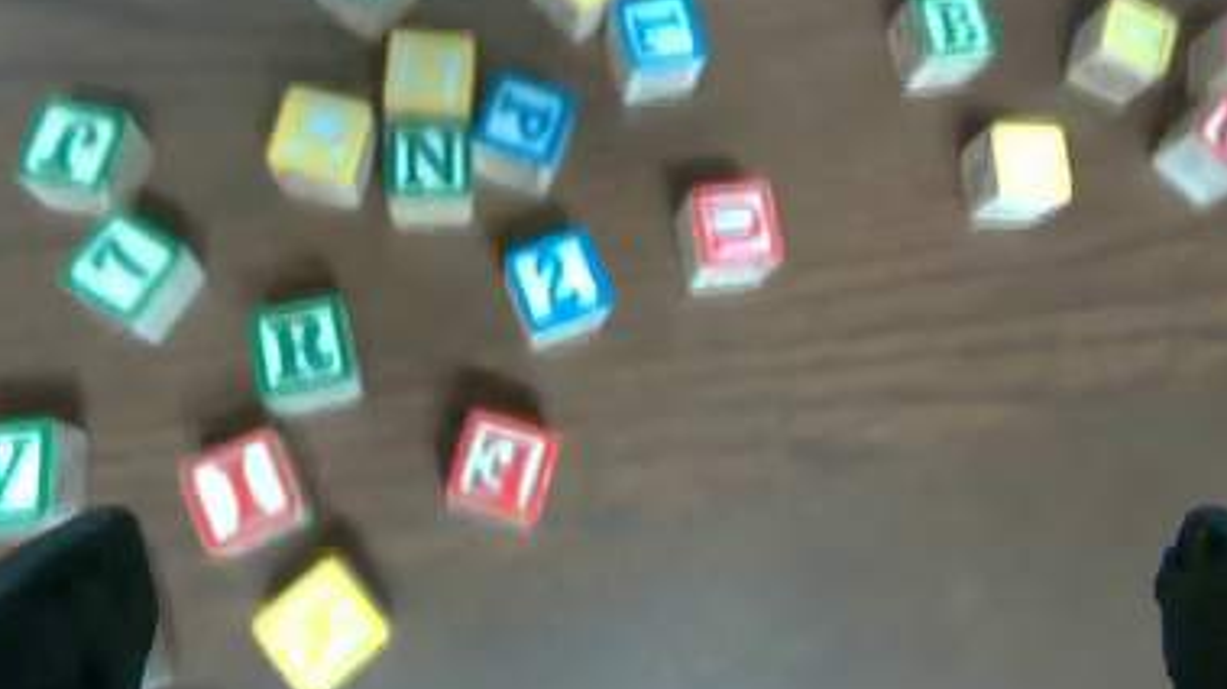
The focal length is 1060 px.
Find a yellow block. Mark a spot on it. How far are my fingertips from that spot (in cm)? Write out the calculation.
Where the fingertips would meet: pixel (638, 570), depth ≈ 9.5 cm
Yellow block: pixel (322, 629), depth ≈ 31.3 cm
Ahead = object depth − fingertip depth = 31.3 − 9.5 = 21.8 cm
Right of the fingertips ≈ -9.7 cm
Down from the fingertips ≈ 9.5 cm
Total distance = √(ahead² + right² + down²) = √(21.8² + (-9.7)² + 9.5²) = 25.7 cm
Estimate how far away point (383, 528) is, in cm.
35.3
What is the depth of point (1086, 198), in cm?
43.8
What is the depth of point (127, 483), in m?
0.345
